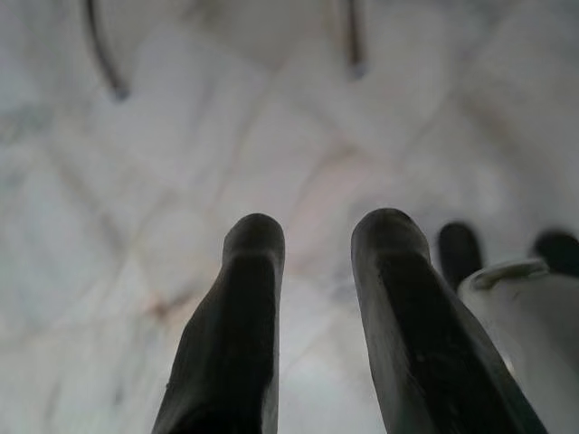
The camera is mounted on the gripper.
Please compare the surface at <432, 132> and the surface at <54, 175> and say which is nearer to the camera.
the surface at <432, 132>

Determine whether the surface at <144, 101> or the surface at <300, 220> is closer to the camera.
the surface at <300, 220>

Tell me how far into the scene the surface at <131, 328> sits, measured from the camera. Report lengths in centimeters.
70.9 cm

Would you say the surface at <46, 413> lies more than 32 cm from where the camera is? Yes or no?
yes

I'm checking: the surface at <422, 150> further than 100 cm from the camera? Yes or no?
no

Report the point-to-point distance between the surface at <300, 220> and the surface at <432, 132>. Report lengths in centimeters.
25.0 cm

